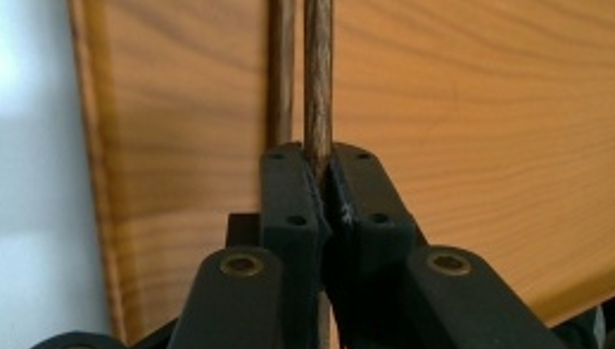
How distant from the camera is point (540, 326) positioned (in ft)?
0.203

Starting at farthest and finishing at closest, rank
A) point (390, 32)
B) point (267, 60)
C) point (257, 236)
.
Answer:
point (390, 32) > point (267, 60) > point (257, 236)

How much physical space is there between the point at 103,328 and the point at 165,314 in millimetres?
14

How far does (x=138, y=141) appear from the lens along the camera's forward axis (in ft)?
0.382

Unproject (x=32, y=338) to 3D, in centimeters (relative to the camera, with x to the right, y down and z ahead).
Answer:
(-6.0, 3.6, 10.8)

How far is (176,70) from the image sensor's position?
0.400 feet

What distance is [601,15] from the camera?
23.7cm

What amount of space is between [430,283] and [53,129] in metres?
0.086

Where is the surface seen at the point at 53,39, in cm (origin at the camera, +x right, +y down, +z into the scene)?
(-5.5, -2.9, 10.9)

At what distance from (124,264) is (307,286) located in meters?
0.056

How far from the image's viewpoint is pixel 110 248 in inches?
4.35

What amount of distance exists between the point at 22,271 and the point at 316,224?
0.069 m

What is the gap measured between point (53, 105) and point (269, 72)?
5.5cm

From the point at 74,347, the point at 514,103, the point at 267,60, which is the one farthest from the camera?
the point at 514,103

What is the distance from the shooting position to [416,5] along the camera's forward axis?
16.9 cm

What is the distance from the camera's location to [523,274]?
20.5 cm

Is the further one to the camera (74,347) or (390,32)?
(390,32)

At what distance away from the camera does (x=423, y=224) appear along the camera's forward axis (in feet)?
0.564

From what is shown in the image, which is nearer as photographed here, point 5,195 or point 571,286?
point 5,195

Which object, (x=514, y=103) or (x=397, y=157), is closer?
(x=397, y=157)

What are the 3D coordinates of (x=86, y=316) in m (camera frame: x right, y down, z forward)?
(-0.051, 0.033, 0.114)

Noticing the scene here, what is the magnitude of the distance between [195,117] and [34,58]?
1.47 inches

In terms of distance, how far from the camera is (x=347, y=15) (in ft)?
0.501
